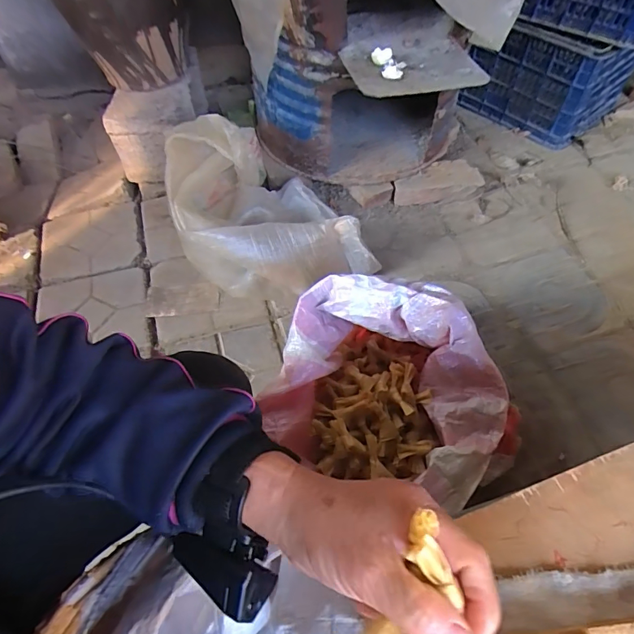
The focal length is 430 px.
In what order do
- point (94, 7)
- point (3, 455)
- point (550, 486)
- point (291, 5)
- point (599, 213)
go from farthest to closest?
point (599, 213), point (94, 7), point (291, 5), point (550, 486), point (3, 455)

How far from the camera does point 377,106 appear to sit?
118.6 centimetres

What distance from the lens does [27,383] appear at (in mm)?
270

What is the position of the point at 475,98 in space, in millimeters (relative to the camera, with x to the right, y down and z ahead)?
(487, -673, 1318)

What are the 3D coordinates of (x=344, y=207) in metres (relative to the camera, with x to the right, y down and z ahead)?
(0.075, -0.296, 1.156)

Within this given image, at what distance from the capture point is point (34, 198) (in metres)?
1.216

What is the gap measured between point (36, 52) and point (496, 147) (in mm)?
1367

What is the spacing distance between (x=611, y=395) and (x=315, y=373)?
25.35 inches

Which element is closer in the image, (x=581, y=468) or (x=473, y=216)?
(x=581, y=468)

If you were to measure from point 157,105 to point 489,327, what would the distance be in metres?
0.938

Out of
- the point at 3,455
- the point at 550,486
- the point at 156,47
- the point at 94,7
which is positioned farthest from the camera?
the point at 156,47

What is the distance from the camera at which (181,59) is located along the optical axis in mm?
1064

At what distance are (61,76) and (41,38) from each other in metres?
0.102

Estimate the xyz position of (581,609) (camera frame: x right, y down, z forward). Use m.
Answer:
(0.168, 0.186, 0.273)

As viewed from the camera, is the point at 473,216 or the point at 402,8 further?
the point at 473,216

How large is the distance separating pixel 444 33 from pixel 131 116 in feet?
2.372

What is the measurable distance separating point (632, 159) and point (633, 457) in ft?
3.907

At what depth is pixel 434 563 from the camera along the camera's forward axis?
20.6 centimetres

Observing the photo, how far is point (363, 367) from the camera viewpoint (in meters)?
0.664

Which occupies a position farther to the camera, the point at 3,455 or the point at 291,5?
the point at 291,5

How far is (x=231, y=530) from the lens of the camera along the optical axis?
0.268 m

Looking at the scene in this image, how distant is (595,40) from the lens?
3.441 feet

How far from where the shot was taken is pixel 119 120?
1.035 meters
